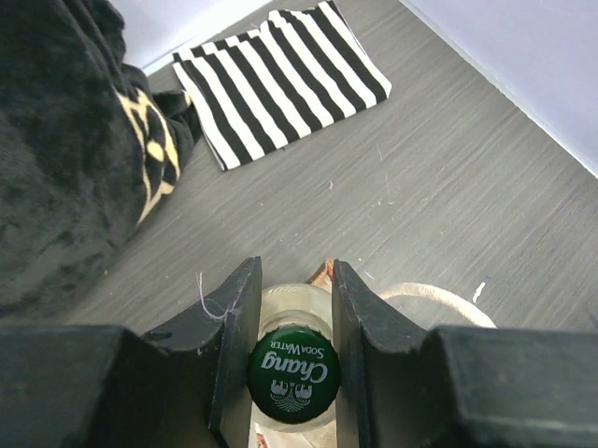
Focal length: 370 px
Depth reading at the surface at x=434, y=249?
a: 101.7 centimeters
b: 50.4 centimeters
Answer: b
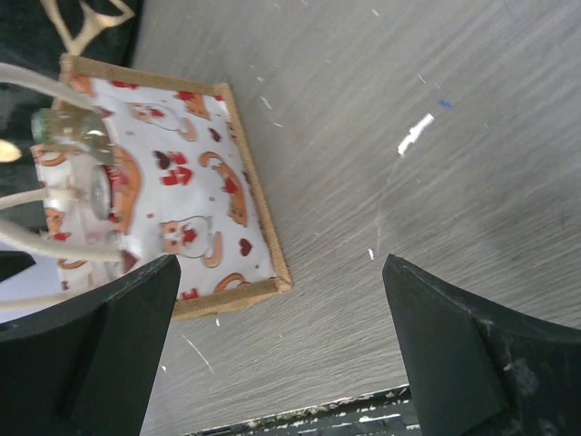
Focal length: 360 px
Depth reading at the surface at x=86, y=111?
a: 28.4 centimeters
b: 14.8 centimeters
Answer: a
